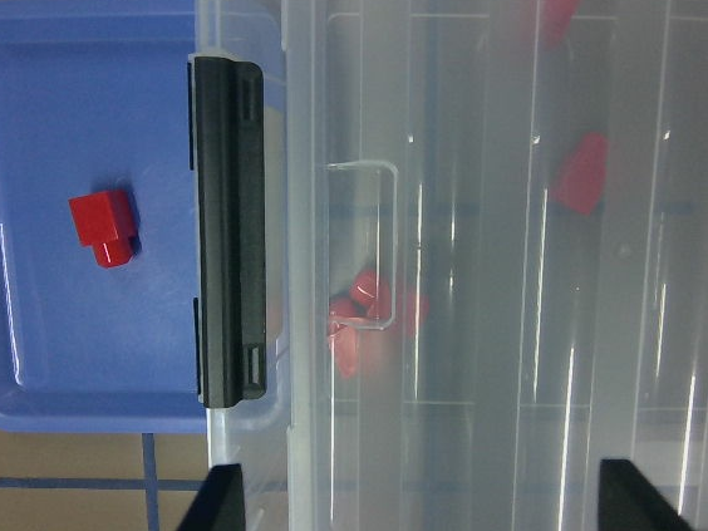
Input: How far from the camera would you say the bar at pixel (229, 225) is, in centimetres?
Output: 29.4 centimetres
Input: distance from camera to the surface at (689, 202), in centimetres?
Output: 43.5 centimetres
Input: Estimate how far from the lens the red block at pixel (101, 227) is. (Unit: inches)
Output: 17.4 inches
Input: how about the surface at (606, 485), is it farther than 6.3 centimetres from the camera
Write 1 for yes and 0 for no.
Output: 1
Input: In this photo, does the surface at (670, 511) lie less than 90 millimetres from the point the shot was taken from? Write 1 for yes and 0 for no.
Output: 0
